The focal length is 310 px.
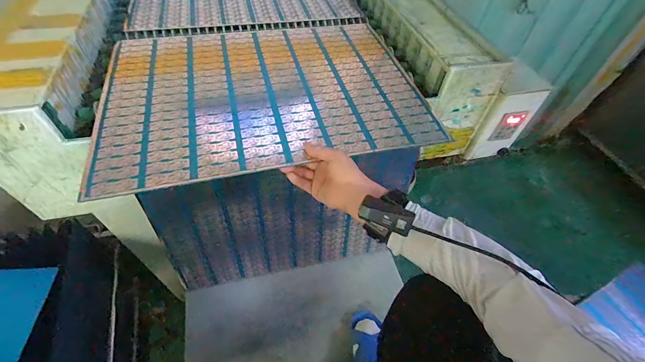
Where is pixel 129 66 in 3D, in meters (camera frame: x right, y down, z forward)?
(-0.395, -0.234, 0.627)

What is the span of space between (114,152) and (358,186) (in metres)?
0.39

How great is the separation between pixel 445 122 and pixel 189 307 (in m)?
0.80

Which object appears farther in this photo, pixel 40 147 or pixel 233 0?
pixel 233 0

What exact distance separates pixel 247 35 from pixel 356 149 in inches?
17.37

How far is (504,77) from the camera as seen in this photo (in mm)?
668

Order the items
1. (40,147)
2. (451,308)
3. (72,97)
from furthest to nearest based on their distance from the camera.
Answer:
(72,97), (40,147), (451,308)

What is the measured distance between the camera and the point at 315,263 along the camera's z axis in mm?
904

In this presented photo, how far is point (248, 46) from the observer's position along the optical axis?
711 millimetres

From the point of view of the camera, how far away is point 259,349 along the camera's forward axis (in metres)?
0.79

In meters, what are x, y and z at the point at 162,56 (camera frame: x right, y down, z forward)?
(-0.347, -0.270, 0.663)

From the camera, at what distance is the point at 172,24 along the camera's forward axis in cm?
77.0

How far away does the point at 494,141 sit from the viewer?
31.47 inches

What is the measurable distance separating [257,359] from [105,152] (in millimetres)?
606

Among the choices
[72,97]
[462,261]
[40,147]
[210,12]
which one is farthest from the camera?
[210,12]

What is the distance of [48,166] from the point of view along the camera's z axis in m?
0.54

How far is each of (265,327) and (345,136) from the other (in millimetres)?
579

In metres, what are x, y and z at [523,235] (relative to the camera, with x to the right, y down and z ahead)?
(0.585, 0.158, 0.891)

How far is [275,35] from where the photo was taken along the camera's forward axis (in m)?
0.76

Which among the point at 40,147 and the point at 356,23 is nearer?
the point at 40,147

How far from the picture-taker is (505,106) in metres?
0.72

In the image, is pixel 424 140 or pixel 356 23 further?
pixel 356 23

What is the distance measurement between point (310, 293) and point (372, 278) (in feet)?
0.64
